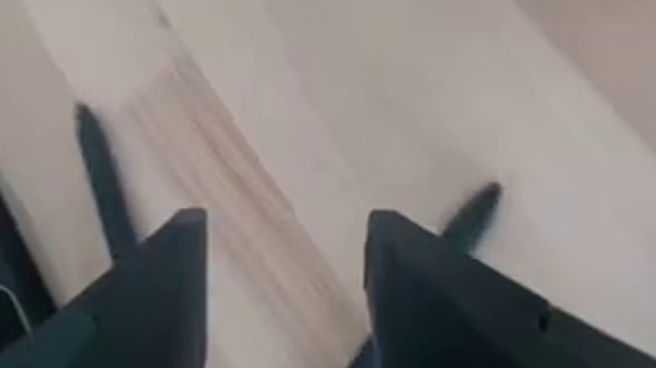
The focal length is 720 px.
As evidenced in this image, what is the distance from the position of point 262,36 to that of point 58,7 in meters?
0.093

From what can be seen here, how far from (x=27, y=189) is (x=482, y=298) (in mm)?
236

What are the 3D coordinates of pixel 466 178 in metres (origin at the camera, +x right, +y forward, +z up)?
(0.041, 0.228, 0.002)

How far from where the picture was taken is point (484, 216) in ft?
0.737

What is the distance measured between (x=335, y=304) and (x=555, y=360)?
17.1 centimetres

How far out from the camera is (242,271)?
0.243 metres

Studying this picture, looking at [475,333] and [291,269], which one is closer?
[475,333]

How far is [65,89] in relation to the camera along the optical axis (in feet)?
0.892

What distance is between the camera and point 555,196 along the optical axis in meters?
0.221

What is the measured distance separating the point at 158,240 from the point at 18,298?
0.188 m

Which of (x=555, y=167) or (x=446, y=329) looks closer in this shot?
(x=446, y=329)

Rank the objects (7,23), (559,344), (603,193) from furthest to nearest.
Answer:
(7,23), (603,193), (559,344)

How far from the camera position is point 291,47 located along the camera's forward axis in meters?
0.249

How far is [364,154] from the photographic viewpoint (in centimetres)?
23.7

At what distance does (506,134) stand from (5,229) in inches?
7.39

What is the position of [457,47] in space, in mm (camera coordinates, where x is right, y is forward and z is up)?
(40, 234, 44)

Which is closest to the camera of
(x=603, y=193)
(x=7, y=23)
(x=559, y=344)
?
(x=559, y=344)

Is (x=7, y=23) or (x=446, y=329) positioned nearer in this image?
(x=446, y=329)

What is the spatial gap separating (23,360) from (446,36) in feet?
0.645

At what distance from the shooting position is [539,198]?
0.730 ft

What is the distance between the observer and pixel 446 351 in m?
0.078

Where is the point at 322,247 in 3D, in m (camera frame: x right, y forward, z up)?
(-0.003, 0.237, -0.020)

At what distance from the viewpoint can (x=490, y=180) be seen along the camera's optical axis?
227mm
